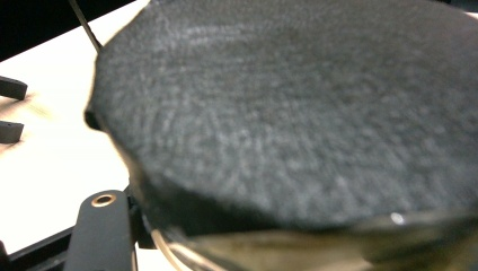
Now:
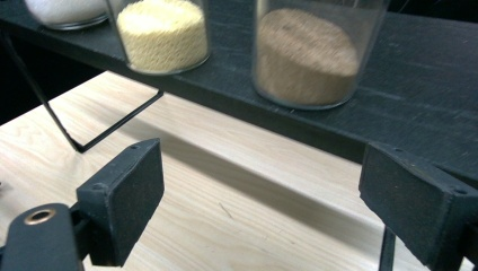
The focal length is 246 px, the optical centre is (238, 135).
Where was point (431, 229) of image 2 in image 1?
on the gripper
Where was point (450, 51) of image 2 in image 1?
out of view
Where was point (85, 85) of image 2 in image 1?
[108, 15]
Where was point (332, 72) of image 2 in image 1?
out of view
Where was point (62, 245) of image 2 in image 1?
on the gripper
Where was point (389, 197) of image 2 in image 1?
on the gripper
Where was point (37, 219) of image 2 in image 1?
on the gripper
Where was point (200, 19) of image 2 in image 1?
out of view
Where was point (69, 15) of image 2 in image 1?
out of view
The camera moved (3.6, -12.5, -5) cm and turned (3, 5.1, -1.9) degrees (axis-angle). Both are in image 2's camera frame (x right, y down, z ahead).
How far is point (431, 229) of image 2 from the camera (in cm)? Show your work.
Match in image 1: it moves with the camera, so can't triangulate
Estimated depth ≈ 6.4 cm
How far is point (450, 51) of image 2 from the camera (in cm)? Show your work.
Match in image 1: out of view, so can't triangulate
Estimated depth ≈ 17.4 cm
